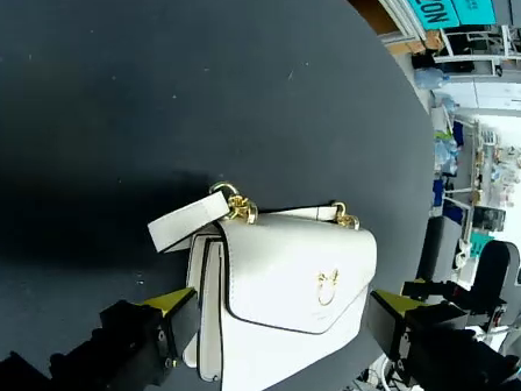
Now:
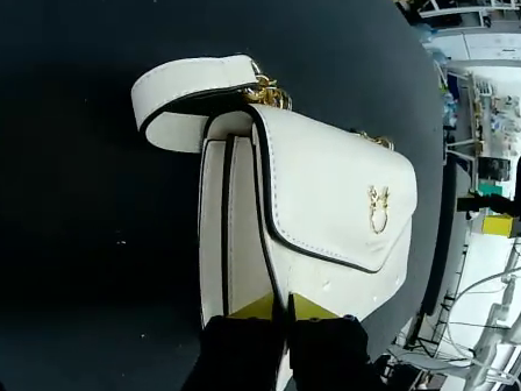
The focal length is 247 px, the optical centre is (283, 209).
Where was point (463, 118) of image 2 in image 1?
[464, 165]
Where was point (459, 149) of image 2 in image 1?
[456, 197]
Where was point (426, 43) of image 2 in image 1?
[436, 89]
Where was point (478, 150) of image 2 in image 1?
[475, 199]
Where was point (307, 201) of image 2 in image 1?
[270, 280]
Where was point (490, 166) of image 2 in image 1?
[485, 216]
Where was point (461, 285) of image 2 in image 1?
hidden
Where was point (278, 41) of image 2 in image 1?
[274, 129]
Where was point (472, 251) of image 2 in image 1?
hidden
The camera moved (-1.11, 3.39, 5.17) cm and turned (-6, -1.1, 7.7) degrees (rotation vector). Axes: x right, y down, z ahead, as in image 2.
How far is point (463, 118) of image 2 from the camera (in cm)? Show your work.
Match in image 1: (464, 165)
Lens distortion: too large to triangulate
Depth by eye: about 323.1 cm
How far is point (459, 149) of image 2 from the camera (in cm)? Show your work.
Match in image 1: (456, 197)
Lens distortion: too large to triangulate
Depth by eye: about 336.4 cm
